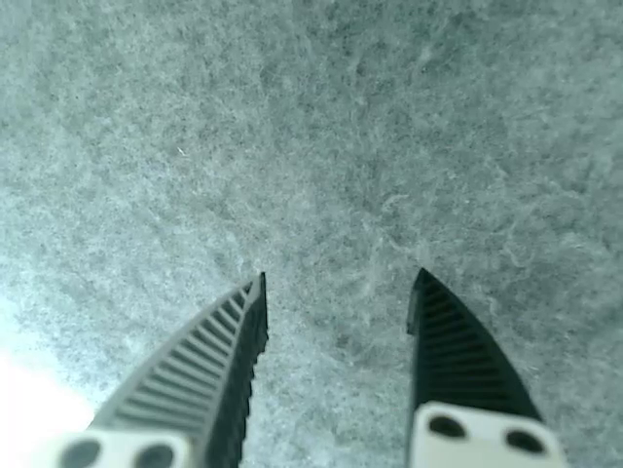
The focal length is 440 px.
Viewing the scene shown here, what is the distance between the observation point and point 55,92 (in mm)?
162

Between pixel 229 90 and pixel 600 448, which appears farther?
pixel 600 448

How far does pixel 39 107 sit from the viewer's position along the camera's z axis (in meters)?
0.16

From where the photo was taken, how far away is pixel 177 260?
0.18 metres

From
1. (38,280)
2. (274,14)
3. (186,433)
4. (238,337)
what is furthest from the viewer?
(38,280)

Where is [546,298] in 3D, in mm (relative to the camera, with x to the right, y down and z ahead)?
(100, 27, 187)

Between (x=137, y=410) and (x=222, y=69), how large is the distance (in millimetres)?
121

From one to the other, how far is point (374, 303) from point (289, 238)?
0.150 ft

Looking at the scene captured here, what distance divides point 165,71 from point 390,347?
0.468 feet

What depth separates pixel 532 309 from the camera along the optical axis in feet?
0.62

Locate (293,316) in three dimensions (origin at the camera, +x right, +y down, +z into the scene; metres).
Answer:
(-0.007, 0.034, 0.187)

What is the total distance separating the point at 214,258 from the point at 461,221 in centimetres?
10.1

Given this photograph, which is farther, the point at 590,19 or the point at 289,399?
the point at 289,399

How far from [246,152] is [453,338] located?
0.10 metres

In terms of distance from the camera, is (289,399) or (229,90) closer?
(229,90)

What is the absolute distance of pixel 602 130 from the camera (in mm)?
166

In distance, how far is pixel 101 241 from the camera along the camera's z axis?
17.8 centimetres

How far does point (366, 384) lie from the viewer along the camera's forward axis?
198 millimetres

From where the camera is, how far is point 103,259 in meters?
0.18

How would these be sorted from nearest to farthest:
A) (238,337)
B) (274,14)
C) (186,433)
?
(186,433)
(238,337)
(274,14)

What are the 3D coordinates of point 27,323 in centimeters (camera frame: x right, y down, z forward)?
(-12.0, 3.7, 18.8)

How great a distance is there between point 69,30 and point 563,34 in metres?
0.17

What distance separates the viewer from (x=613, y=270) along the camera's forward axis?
0.602 ft
